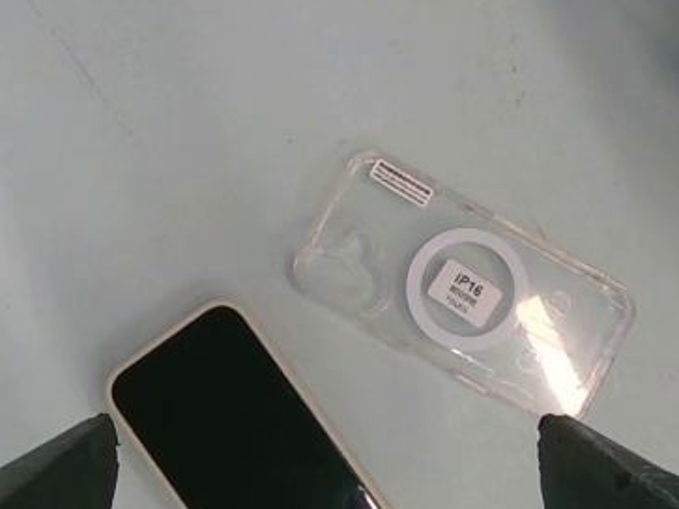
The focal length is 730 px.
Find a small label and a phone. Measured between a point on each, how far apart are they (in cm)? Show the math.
Small label: pixel (466, 292), depth ≈ 33.5 cm
Phone: pixel (208, 403), depth ≈ 32.5 cm
Offset in the image plane ≈ 12.7 cm
Depth offset = 33.5 - 32.5 = 1.0 cm
Distance = √(offset in the image plane² + depth offset²) = √(12.7² + 1.0²) = 12.7 cm
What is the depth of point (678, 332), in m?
0.35
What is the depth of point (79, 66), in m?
0.34
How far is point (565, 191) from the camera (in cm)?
34.8
